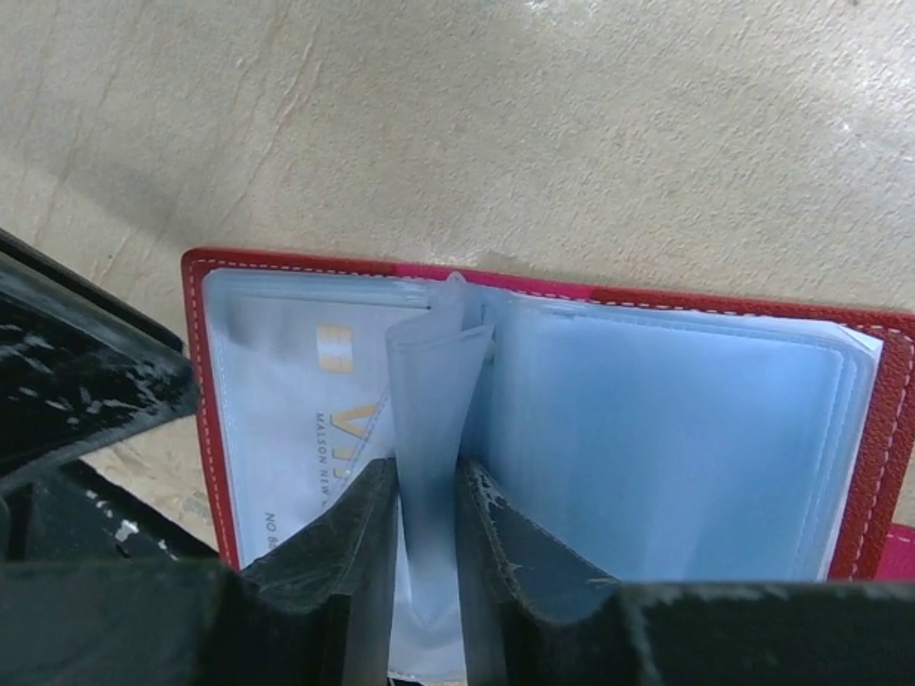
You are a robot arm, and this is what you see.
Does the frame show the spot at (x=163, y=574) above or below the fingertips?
The spot at (x=163, y=574) appears below the fingertips in the frame.
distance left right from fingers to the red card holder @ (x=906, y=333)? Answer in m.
Best guess: 0.084 m right.
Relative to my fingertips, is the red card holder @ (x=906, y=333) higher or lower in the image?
The red card holder @ (x=906, y=333) is higher in the image.
